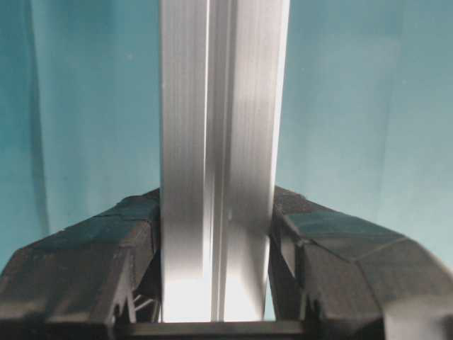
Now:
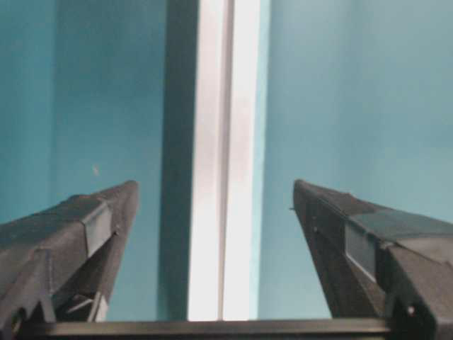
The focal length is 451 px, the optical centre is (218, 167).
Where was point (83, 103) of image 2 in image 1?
[124, 27]
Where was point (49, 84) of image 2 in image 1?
[100, 13]
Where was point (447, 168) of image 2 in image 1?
[376, 73]
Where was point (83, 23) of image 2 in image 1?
out of view
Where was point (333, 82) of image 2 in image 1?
[301, 10]
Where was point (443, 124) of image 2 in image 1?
[377, 41]
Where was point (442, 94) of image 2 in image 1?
[378, 19]
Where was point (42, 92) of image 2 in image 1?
[95, 19]
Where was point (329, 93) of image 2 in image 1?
[298, 18]
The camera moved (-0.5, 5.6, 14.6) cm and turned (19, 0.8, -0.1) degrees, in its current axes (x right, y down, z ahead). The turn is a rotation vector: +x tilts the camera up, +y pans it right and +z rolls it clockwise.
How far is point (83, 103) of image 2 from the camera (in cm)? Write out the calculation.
Same point in image 1: (124, 27)
Lens distortion: small
With the camera's turn undone = (124, 27) rotated by (-19, -0.8, 0.1) degrees = (122, 180)
Shift in y = 180 - 103 = 77 px
Pixels from centre = 180 - 167 = 13 px
Depth = (focal length * move down - pixels from centre * move ahead) / shift = (451 * 5.6 - 13 * 14.6) / 77 = (2525.6 - 189.8) / 77 = 2335.8 / 77 = 30.3 cm
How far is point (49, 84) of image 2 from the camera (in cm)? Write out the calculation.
Same point in image 1: (100, 13)
Lens distortion: small
With the camera's turn undone = (100, 13) rotated by (-19, -0.8, 0.1) degrees = (100, 168)
Shift in y = 168 - 84 = 84 px
Pixels from centre = 168 - 167 = 1 px
Depth = (focal length * move down - pixels from centre * move ahead) / shift = (451 * 5.6 - 1 * 14.6) / 84 = (2525.6 - 14.6) / 84 = 2511 / 84 = 29.9 cm
